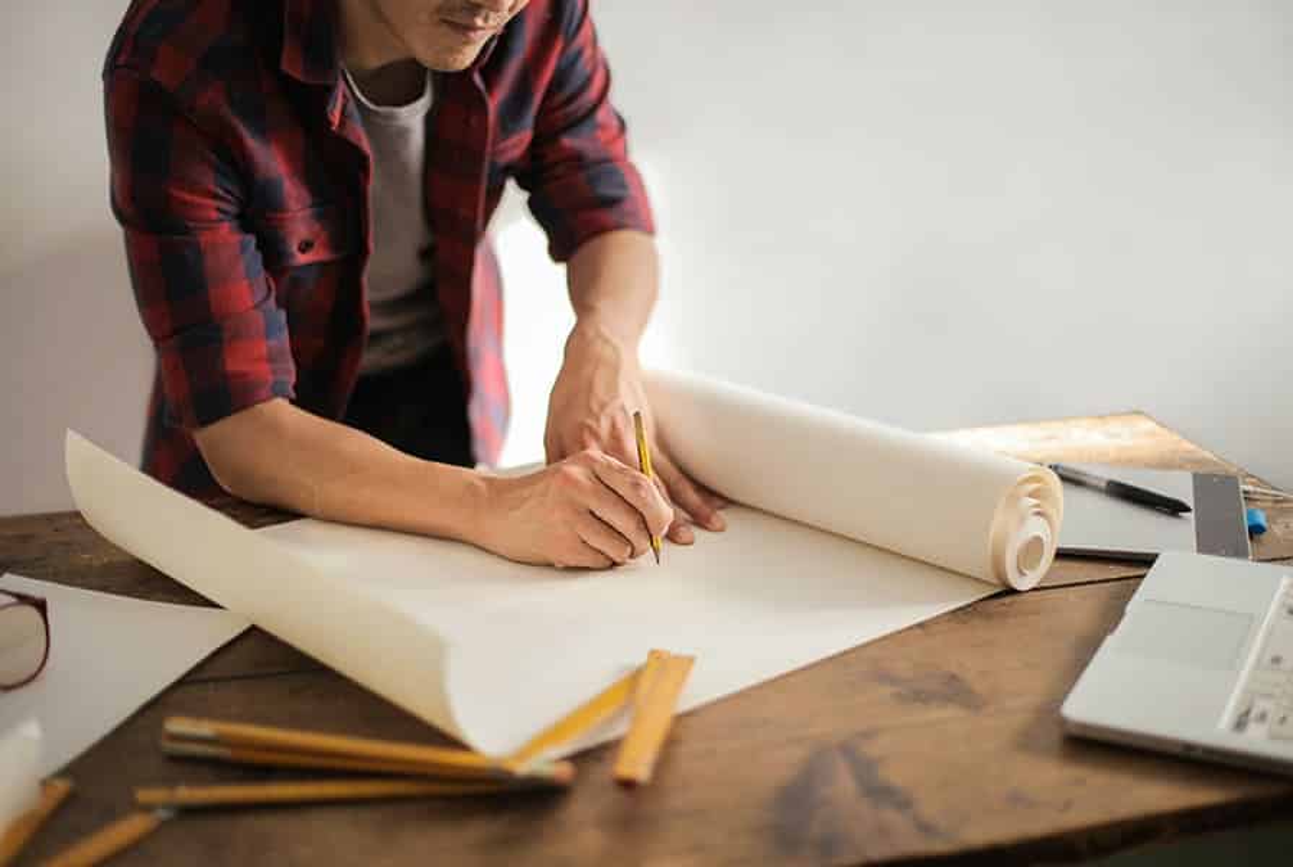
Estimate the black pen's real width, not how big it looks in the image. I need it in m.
0.01
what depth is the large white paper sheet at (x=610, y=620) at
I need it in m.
1.38
